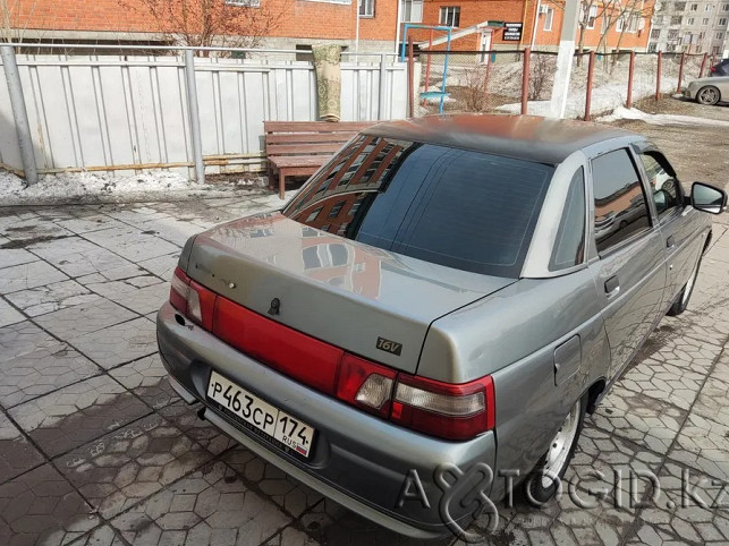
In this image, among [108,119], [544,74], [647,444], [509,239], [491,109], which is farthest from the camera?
[544,74]

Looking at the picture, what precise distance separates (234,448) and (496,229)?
66.7 inches

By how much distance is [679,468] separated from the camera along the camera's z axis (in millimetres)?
2877

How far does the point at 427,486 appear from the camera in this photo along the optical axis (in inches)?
70.1

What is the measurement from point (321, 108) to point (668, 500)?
705 centimetres

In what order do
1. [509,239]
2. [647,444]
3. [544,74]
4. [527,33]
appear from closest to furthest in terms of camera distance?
[509,239] → [647,444] → [544,74] → [527,33]

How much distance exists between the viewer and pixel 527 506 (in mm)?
2572

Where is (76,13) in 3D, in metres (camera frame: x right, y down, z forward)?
(-6.67, -6.02, 13.19)

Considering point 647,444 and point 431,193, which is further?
point 647,444

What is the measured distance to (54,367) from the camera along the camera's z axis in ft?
11.5

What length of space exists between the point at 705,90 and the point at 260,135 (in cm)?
1959

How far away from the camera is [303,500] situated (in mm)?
2571

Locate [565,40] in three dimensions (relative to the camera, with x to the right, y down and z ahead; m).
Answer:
(3.03, -3.52, 8.60)

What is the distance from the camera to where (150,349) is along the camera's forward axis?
3744 millimetres

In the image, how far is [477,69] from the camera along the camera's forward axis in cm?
1471

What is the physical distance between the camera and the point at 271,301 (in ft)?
6.93

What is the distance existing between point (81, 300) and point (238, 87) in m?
4.47

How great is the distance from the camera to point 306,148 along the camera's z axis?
7799mm

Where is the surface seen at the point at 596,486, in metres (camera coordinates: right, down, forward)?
(1.11, 1.02, 2.73)

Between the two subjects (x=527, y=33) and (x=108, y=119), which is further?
(x=527, y=33)

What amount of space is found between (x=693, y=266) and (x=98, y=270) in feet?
16.1

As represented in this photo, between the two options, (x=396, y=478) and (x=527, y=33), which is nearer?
(x=396, y=478)

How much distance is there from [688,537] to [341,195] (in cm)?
216
